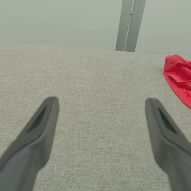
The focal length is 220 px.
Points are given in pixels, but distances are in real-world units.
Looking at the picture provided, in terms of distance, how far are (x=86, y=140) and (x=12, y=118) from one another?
0.309 ft

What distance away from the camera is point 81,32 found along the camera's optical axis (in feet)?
2.50

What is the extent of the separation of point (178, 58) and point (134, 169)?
227mm

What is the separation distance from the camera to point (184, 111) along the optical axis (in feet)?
0.97

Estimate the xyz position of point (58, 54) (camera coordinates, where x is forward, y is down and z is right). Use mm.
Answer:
(427, -84, -73)

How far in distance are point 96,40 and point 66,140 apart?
596mm

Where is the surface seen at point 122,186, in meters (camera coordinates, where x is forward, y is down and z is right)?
(0.203, 0.085, 0.026)

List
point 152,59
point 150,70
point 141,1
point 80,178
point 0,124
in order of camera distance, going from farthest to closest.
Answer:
point 141,1, point 152,59, point 150,70, point 0,124, point 80,178

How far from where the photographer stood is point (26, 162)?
0.07 meters

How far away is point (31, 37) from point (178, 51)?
1.773 ft

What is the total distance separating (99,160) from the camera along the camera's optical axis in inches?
8.74

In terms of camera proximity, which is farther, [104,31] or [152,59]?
[104,31]

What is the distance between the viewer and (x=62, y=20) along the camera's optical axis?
0.74 meters

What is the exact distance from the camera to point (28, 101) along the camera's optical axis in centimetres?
28.9

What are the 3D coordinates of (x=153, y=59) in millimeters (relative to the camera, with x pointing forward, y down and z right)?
(444, -77, 121)

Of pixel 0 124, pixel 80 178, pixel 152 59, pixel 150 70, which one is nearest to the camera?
pixel 80 178

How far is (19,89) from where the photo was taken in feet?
1.01

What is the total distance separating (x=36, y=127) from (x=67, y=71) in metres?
0.28

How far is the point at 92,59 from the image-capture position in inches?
16.51

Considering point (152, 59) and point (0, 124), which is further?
point (152, 59)

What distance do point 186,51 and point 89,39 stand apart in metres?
0.36

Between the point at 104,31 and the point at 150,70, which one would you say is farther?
the point at 104,31

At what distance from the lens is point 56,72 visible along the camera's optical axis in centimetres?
35.6
